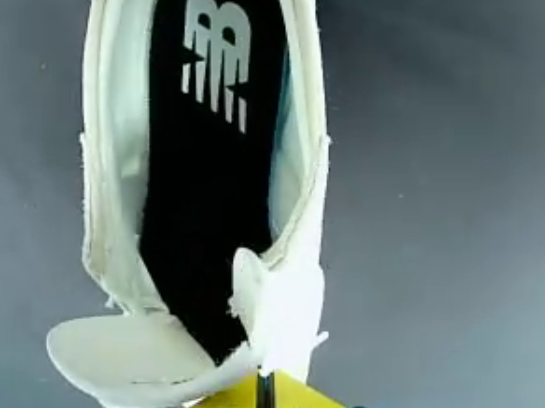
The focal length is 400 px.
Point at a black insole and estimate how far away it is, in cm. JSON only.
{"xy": [219, 40], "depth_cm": 14.9}
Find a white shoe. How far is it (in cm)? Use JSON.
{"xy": [206, 136], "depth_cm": 16.7}
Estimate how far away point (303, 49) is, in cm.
11.4
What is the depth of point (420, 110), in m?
0.202
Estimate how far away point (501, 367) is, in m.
0.279
